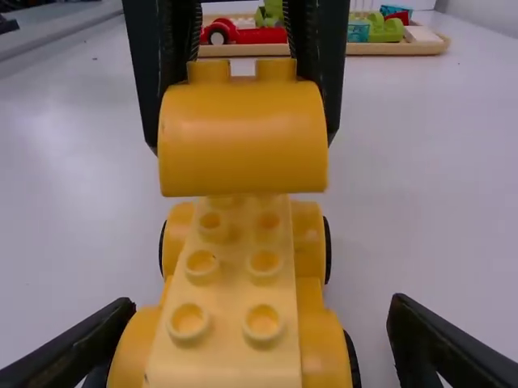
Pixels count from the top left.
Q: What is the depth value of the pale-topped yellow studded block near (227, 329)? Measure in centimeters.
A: That's 6.4 cm.
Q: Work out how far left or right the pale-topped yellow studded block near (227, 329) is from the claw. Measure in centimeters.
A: Maybe 0.7 cm left.
